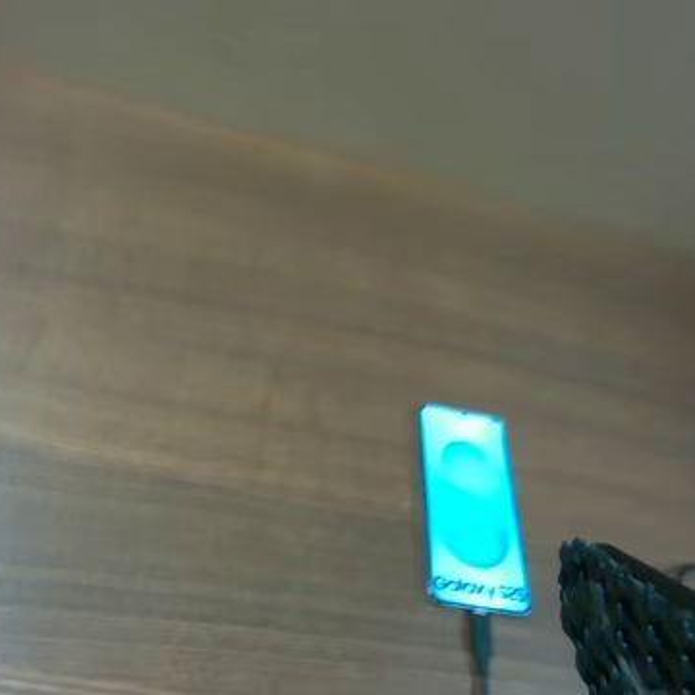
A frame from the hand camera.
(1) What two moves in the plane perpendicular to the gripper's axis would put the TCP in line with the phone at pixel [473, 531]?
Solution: Right: 128 millimeters; down: 224 millimeters.
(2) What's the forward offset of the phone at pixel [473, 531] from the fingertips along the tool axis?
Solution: 255 millimeters.
